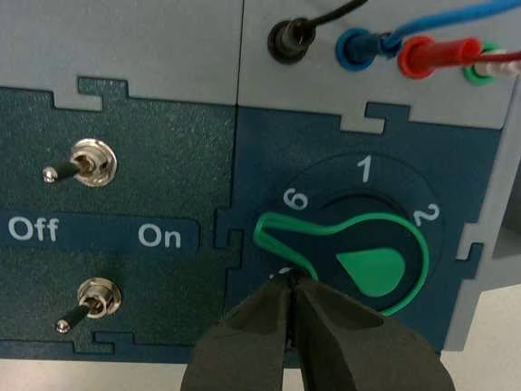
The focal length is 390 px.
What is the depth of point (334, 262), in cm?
13.3
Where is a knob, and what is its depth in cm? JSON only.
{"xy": [374, 268], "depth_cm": 13.2}
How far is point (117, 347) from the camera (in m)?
0.160
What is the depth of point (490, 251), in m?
0.157
